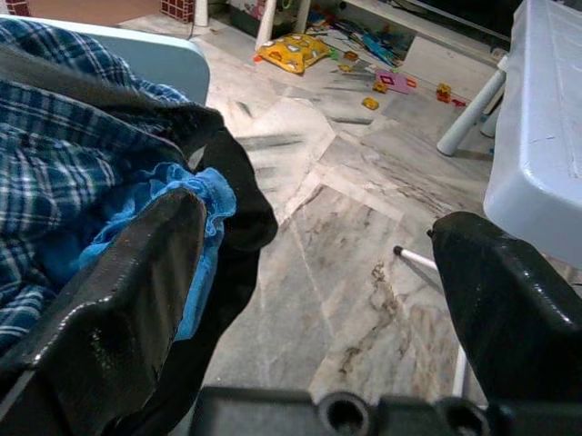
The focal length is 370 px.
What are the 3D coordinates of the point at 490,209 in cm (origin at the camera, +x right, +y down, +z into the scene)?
(14.1, -0.5, 26.0)

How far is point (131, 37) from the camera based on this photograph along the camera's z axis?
396mm

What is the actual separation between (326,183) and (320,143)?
22.4cm

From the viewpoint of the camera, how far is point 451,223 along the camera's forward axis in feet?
0.319

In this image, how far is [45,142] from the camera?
208 mm

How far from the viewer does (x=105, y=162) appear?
0.235 metres

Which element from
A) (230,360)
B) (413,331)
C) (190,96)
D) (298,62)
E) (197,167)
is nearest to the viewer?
(197,167)

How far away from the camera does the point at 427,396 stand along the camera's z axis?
2.820 feet

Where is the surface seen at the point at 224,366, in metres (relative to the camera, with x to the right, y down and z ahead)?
(-0.146, 0.327, 0.800)

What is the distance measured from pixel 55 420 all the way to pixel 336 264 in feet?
3.290

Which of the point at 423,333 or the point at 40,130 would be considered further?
the point at 423,333

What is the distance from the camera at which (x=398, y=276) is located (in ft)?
3.496

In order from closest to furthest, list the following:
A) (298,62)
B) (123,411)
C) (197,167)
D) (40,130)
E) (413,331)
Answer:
(123,411), (40,130), (197,167), (413,331), (298,62)

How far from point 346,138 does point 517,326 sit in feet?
4.746

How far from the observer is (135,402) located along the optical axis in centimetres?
7.1

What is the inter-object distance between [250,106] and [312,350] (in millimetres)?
972

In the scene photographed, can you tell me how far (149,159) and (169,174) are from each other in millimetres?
26

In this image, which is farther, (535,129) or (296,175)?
(296,175)

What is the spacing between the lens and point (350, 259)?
1068mm

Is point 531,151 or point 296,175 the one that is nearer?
point 531,151

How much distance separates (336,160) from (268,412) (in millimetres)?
1337

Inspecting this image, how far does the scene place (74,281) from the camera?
0.063 metres

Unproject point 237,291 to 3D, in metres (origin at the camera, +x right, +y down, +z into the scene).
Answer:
(-0.041, 0.057, 0.282)
